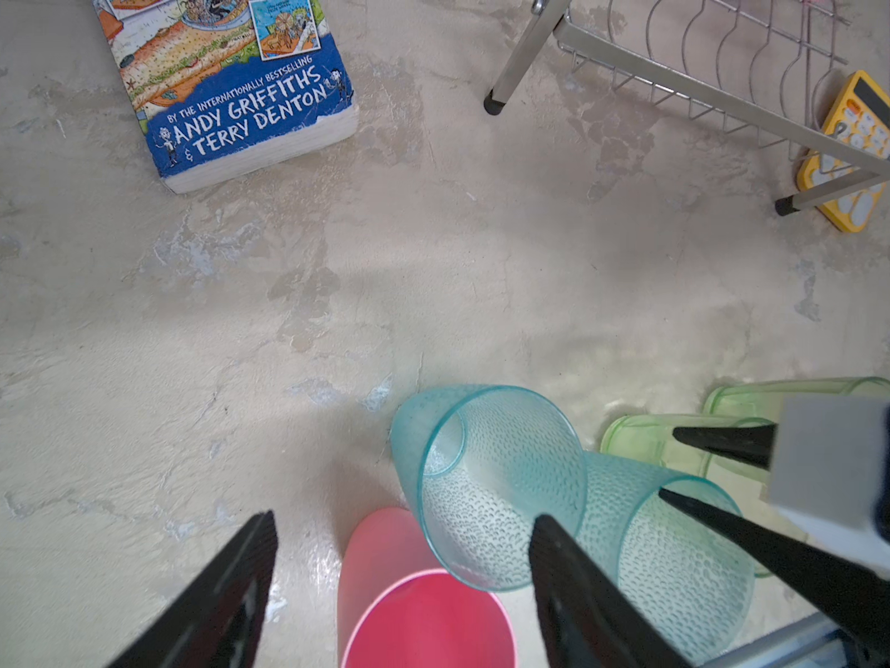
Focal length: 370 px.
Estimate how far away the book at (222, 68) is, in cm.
22.5
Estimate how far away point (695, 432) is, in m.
0.184
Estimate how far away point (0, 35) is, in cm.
23.3
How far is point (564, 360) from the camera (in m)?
0.298
